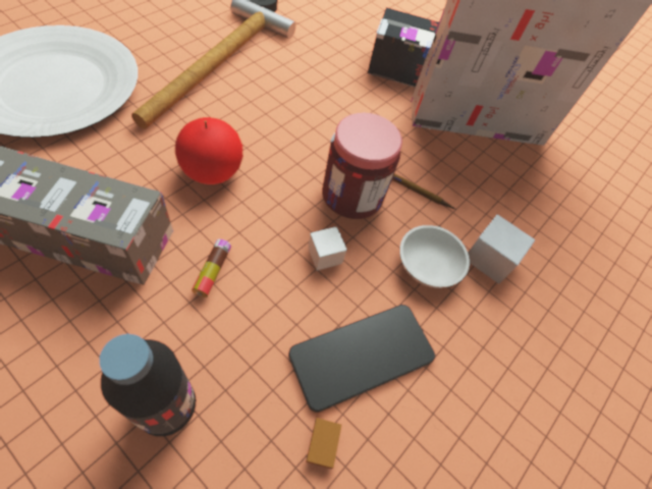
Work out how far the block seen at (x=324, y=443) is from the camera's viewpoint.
39.6 cm
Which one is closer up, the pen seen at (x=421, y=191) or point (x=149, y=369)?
Point (x=149, y=369)
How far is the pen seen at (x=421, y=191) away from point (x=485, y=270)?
13.0 cm
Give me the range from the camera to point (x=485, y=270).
52.3 cm
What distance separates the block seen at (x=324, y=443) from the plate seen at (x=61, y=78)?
58.5 cm
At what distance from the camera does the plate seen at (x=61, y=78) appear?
60.6 cm
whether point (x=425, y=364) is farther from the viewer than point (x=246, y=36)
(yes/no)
No
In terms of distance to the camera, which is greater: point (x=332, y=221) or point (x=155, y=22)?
Point (x=155, y=22)
